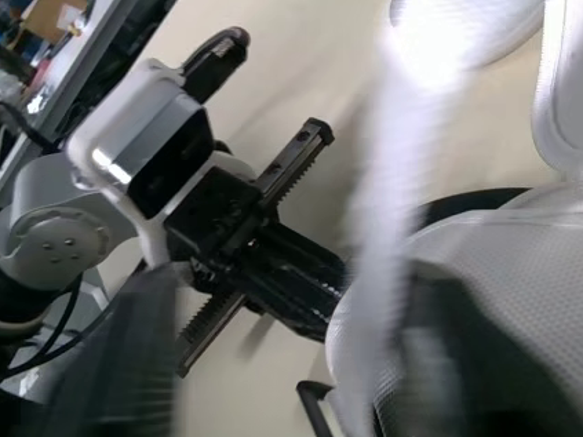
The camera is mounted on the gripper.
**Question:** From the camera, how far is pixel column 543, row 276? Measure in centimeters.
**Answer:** approximately 11.4 cm

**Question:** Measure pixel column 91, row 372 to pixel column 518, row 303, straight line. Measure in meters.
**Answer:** approximately 0.084 m

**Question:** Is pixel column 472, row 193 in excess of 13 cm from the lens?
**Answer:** yep

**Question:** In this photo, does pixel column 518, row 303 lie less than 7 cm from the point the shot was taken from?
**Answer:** nope

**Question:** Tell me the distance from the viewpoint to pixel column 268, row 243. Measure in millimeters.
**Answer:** approximately 220 mm

